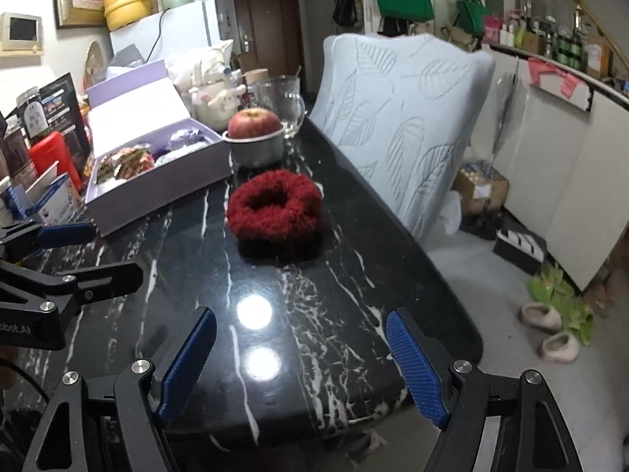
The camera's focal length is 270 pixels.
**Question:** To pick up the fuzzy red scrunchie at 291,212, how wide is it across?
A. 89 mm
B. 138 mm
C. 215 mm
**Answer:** A

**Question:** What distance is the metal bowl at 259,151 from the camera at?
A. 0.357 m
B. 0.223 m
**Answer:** A

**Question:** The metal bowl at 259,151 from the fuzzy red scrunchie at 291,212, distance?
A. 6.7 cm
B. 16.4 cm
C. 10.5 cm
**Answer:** B

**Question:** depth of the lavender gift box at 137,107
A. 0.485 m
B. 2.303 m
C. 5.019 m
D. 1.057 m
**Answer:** A

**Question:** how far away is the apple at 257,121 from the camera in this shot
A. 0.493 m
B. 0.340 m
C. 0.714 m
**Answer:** B

